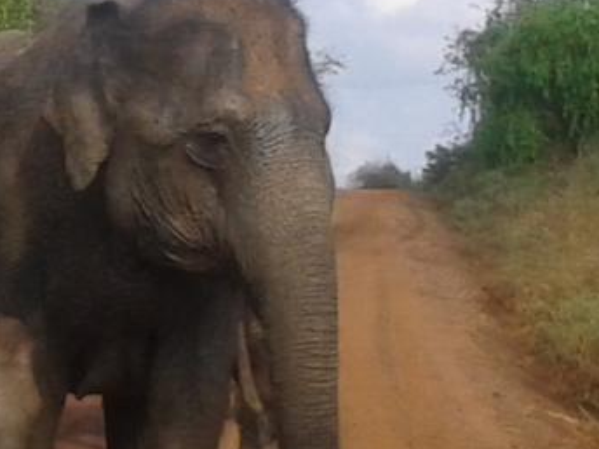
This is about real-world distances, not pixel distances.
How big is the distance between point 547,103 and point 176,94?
31071 mm

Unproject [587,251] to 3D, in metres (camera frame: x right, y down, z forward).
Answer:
(2.76, 0.26, 21.06)

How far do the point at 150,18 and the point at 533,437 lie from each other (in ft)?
20.9

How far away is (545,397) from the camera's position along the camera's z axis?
15.1m

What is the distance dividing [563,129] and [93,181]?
30383 mm

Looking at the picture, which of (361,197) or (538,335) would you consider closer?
(538,335)

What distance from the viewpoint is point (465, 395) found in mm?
14750

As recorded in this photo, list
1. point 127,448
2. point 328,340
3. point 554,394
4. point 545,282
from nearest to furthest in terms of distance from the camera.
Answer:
1. point 328,340
2. point 127,448
3. point 554,394
4. point 545,282

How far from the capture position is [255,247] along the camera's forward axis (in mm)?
6987

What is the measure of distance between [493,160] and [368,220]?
6.30 meters

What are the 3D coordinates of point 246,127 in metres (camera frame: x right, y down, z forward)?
(-0.17, -0.32, 7.07)

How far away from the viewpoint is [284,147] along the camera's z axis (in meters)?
7.06

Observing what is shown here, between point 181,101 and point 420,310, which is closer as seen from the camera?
point 181,101

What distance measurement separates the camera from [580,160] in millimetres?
34355

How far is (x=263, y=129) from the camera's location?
707cm

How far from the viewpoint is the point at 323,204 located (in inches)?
277

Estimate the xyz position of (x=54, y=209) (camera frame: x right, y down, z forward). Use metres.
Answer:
(-0.90, -0.06, 7.90)

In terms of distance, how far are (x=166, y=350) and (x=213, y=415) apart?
29 centimetres

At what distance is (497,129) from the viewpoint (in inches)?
1524

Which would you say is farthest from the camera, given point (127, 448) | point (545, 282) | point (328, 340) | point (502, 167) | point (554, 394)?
point (502, 167)

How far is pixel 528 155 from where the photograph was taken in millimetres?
37140

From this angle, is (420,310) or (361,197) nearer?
(420,310)

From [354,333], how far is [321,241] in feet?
36.7
